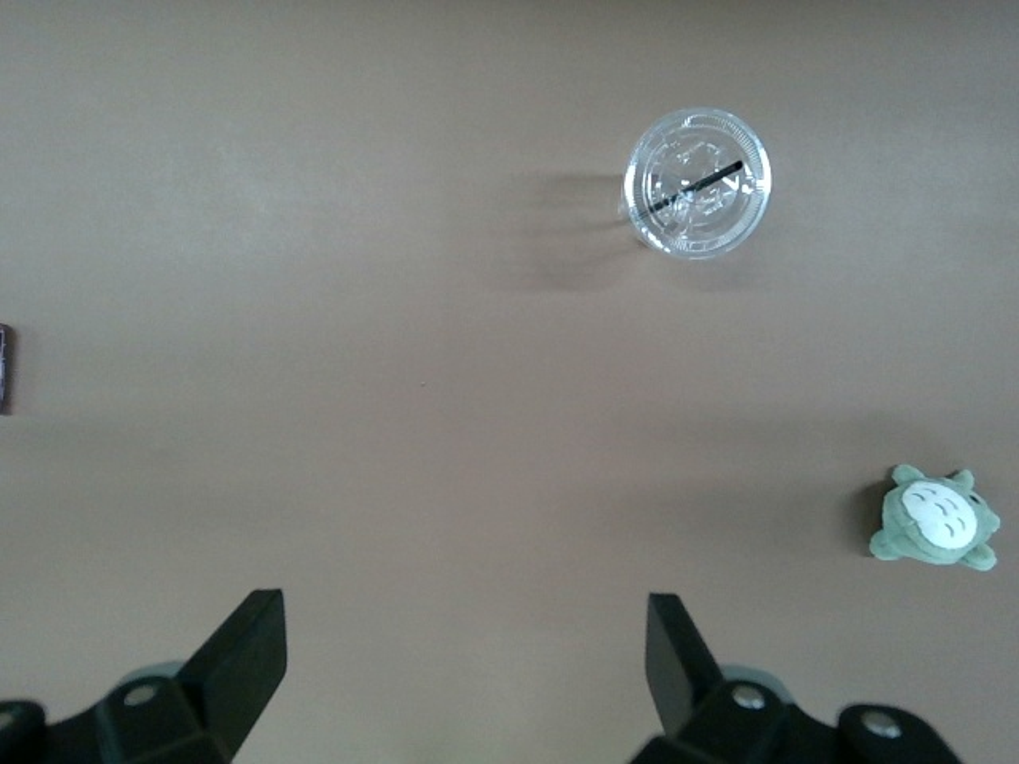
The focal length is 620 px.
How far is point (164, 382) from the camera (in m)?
0.580
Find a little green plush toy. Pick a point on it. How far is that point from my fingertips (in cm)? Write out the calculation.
Where the fingertips would meet: pixel (472, 608), depth ≈ 16.4 cm
Little green plush toy: pixel (935, 521), depth ≈ 52.9 cm
Ahead = object depth − fingertip depth = 52.9 − 16.4 = 36.5 cm
Right of the fingertips ≈ 37.7 cm
Down from the fingertips ≈ 5.9 cm
Total distance = √(ahead² + right² + down²) = √(36.5² + 37.7² + 5.9²) = 52.8 cm
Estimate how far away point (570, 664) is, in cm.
62.6
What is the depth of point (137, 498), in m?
0.600
